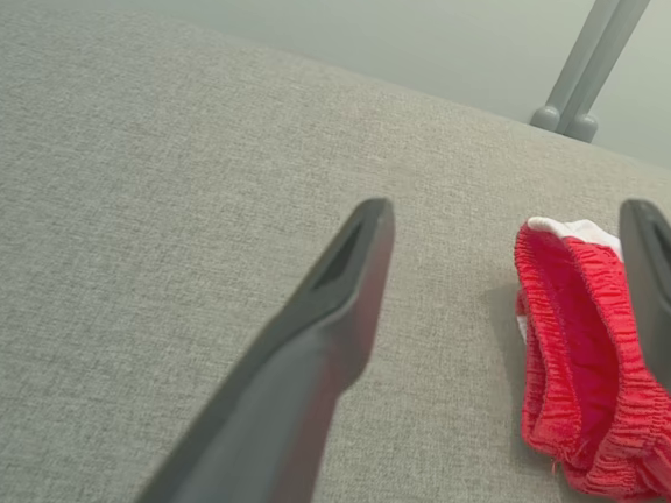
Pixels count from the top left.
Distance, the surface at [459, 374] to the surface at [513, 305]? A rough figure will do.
5 cm
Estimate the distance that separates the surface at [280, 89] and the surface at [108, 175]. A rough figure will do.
13 cm
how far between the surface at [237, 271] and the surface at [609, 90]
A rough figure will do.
65 cm
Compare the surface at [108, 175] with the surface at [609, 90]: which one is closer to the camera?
the surface at [108, 175]
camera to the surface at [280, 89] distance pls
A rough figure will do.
37 cm
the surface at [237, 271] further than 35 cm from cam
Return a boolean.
false
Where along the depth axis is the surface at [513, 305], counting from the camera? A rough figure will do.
27 cm
